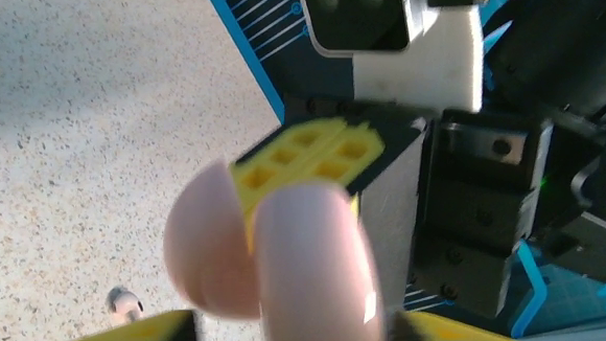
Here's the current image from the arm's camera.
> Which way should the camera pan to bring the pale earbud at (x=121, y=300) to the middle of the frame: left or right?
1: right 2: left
2
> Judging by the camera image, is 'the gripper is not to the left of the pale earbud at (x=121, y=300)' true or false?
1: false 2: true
2
